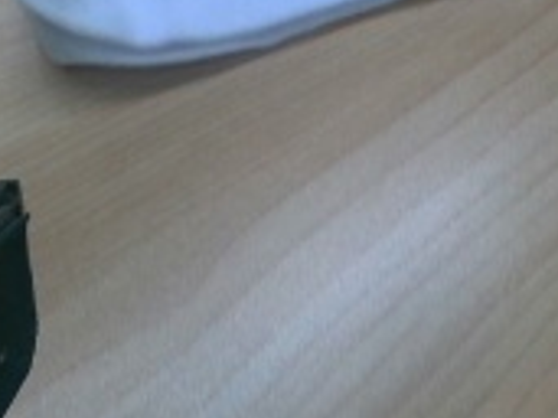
The depth of the spot at pixel (138, 34) exceeds that of the spot at pixel (269, 321) by 0.024 metres.
Looking at the spot at pixel (161, 200) and the spot at pixel (11, 344), what sits nearer the lens is the spot at pixel (11, 344).
Measured from the camera, the spot at pixel (465, 125) is 0.190 metres away.
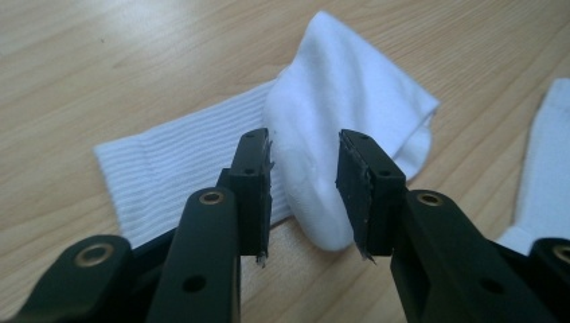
Looking at the spot at pixel (414, 85) and the spot at pixel (47, 27), what sits nearer the lens is the spot at pixel (414, 85).
Measured from the camera, the spot at pixel (358, 264) is 0.125 metres away.
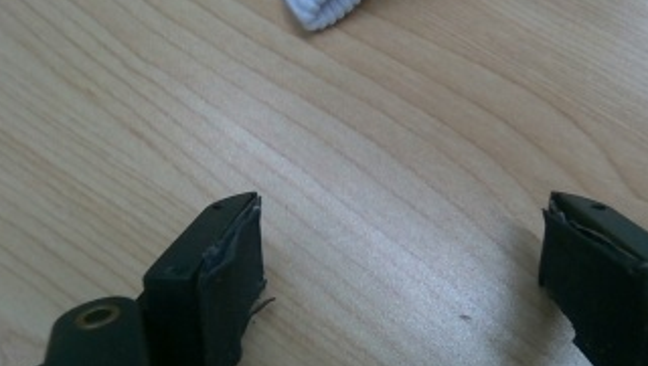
Looking at the spot at pixel (576, 3) and the spot at pixel (432, 322), what sits nearer the lens is the spot at pixel (432, 322).
Measured from the camera, the spot at pixel (268, 77) is 0.136 metres away.
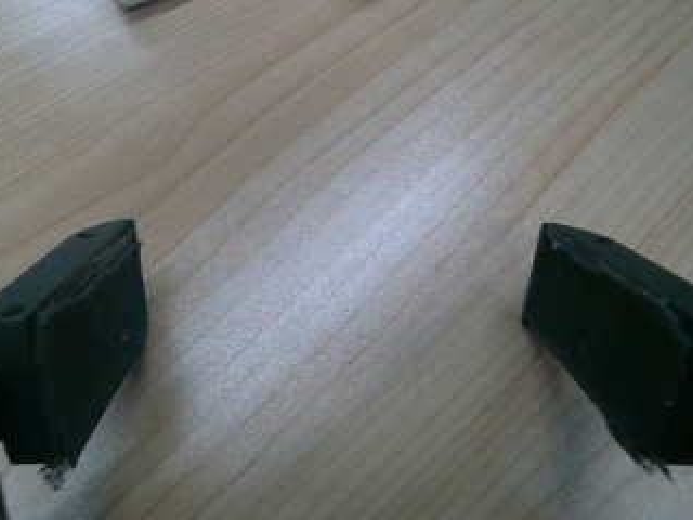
Looking at the spot at pixel (176, 436) and the spot at pixel (603, 83), what sits nearer the lens is the spot at pixel (176, 436).
Measured from the camera, the spot at pixel (167, 360) is 0.096 metres away.
